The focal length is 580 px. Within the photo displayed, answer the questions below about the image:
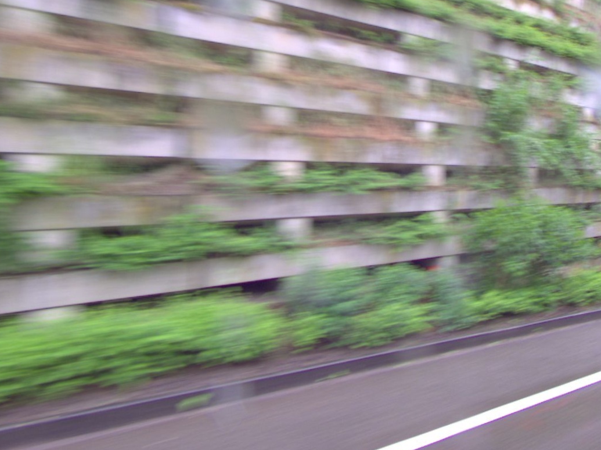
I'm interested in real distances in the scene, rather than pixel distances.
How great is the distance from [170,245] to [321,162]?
6.90ft

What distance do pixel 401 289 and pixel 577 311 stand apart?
2.80m

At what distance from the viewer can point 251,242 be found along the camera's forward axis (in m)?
5.58

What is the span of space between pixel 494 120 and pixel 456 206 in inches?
64.2

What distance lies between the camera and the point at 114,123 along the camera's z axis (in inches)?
205

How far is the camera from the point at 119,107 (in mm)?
5479

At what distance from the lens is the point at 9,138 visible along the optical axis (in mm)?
4818

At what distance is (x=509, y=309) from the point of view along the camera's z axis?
21.9 ft

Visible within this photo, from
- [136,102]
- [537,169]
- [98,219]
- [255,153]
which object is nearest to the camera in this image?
[98,219]

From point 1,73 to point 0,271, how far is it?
1.52 m

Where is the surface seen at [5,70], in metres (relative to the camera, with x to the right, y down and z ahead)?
(-2.34, -1.19, 4.91)

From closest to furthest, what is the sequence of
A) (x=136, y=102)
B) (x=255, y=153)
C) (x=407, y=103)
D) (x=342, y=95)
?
1. (x=136, y=102)
2. (x=255, y=153)
3. (x=342, y=95)
4. (x=407, y=103)

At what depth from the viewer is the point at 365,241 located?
6.59 metres

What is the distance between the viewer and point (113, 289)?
16.5 feet

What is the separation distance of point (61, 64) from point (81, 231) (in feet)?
4.50

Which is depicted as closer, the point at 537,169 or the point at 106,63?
the point at 106,63

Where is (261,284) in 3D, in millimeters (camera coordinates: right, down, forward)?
(-399, 614, 6266)

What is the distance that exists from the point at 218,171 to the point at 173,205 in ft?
1.95

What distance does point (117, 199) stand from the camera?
508 cm

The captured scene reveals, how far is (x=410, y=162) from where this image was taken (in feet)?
24.5

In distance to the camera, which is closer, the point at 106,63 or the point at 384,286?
the point at 106,63

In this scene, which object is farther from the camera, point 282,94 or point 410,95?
point 410,95

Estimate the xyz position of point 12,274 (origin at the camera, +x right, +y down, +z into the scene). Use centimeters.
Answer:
(-213, 35, 460)
